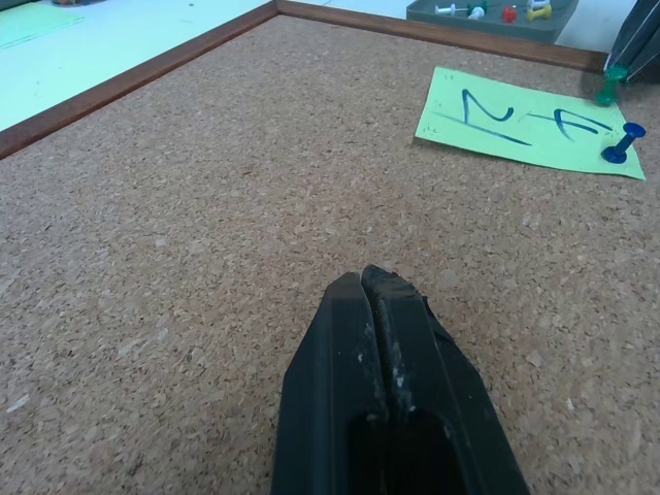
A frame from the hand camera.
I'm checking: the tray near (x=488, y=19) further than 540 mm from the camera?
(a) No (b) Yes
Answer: (a) No
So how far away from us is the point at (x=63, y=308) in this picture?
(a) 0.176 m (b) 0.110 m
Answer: (b) 0.110 m
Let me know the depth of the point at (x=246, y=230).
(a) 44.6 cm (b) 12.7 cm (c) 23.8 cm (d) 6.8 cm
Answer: (b) 12.7 cm
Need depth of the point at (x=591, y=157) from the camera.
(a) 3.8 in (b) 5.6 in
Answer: (b) 5.6 in
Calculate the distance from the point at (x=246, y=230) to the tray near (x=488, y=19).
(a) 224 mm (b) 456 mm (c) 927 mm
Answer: (a) 224 mm
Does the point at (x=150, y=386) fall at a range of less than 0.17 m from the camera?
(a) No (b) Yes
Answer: (b) Yes
